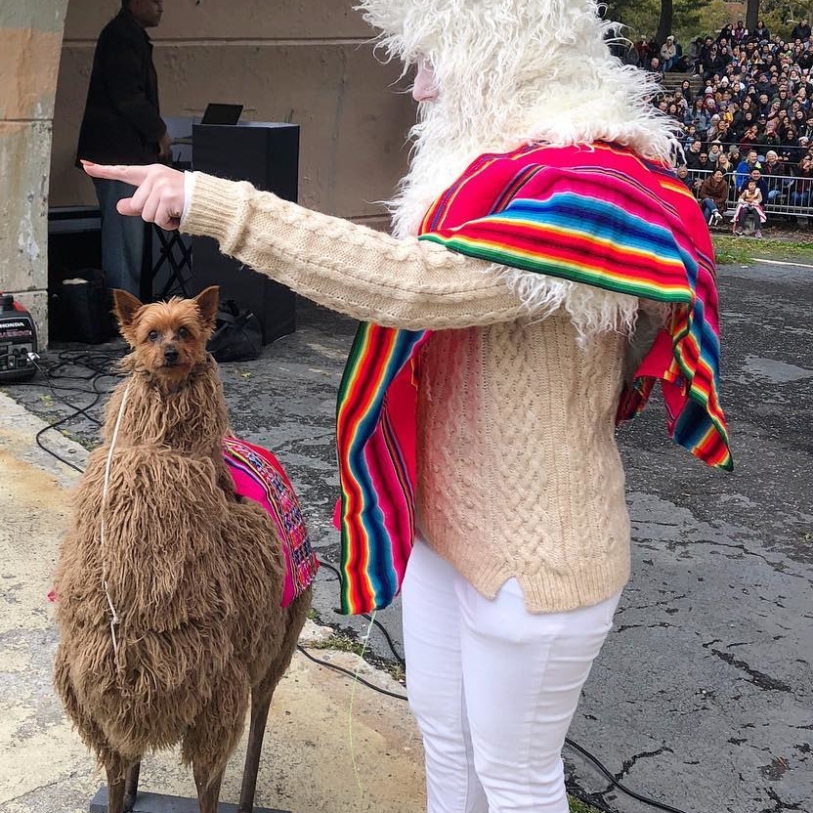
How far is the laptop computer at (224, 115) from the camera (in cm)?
774.6
